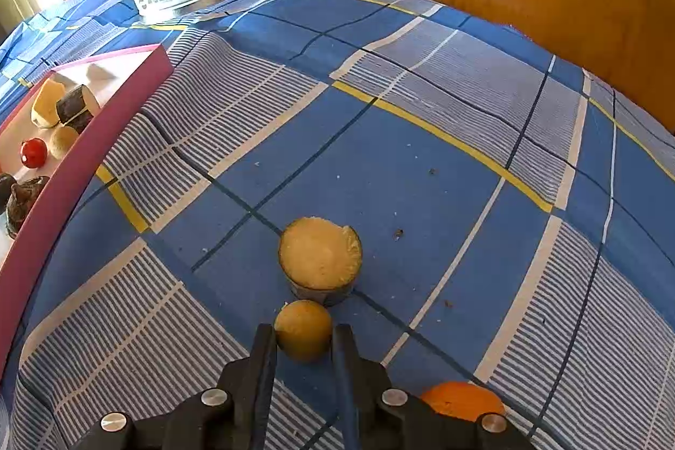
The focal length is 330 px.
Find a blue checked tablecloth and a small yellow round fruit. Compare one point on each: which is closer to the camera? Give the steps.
Blue checked tablecloth: at (418, 170), depth ≈ 17.1 cm
Small yellow round fruit: at (303, 327), depth ≈ 11.8 cm
Compare the depths: 11.8 < 17.1
Closer to the camera: small yellow round fruit
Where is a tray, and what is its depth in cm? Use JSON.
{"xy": [39, 215], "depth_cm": 15.0}
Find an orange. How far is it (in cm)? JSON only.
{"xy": [460, 400], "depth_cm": 9.3}
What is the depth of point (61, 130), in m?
0.19
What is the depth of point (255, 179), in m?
0.18
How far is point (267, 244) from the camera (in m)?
0.16
